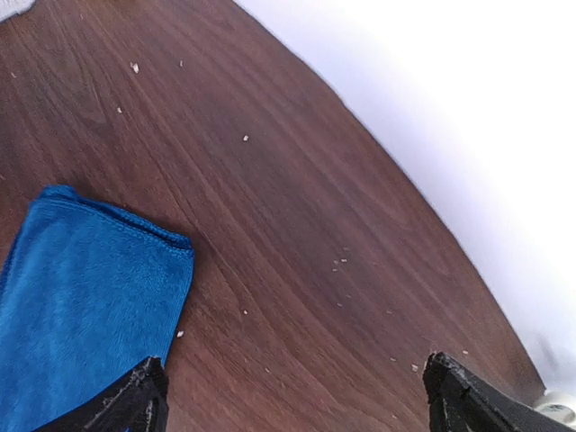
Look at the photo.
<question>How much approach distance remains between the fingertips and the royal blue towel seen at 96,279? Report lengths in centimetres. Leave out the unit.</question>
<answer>8.6</answer>
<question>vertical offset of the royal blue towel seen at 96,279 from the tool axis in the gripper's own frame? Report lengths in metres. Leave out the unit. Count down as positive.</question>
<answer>0.029</answer>
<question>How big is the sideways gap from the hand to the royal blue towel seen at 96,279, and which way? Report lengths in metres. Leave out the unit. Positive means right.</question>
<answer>-0.141</answer>
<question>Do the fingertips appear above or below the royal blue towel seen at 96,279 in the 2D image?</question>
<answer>below</answer>
